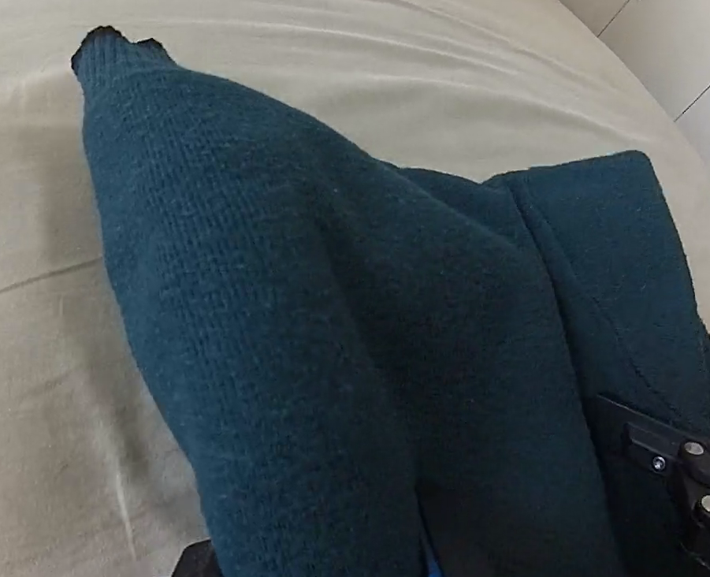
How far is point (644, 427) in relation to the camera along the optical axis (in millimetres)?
146

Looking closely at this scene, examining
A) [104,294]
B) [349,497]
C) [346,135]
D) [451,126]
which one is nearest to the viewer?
[349,497]

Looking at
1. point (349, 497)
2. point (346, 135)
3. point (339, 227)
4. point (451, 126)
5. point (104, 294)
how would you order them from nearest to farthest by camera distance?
point (349, 497) < point (339, 227) < point (104, 294) < point (346, 135) < point (451, 126)

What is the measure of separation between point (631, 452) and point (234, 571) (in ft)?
0.456

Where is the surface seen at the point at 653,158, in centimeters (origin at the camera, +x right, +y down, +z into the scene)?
(35.9, -17.4, 49.4)

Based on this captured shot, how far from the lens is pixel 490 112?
0.331m

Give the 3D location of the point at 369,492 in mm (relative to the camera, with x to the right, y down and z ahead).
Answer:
(3, 36, 81)

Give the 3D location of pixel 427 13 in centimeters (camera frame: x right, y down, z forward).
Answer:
(7.4, -27.9, 42.5)

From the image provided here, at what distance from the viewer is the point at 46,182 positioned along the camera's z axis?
15.8 cm

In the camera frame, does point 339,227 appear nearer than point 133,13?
Yes

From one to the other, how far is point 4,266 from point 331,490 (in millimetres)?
136

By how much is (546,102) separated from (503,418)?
1.203ft

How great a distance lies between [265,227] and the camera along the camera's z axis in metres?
0.095

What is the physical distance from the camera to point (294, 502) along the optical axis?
76 millimetres

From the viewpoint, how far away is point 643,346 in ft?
0.556

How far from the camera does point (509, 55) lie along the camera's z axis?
1.456 feet

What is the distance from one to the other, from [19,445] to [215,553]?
0.247ft

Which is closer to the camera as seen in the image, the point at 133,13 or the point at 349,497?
the point at 349,497

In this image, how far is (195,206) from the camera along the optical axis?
0.094m

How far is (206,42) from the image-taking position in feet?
0.832

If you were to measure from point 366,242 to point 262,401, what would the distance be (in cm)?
5.5

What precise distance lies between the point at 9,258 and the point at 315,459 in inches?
5.20

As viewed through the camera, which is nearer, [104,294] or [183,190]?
[183,190]
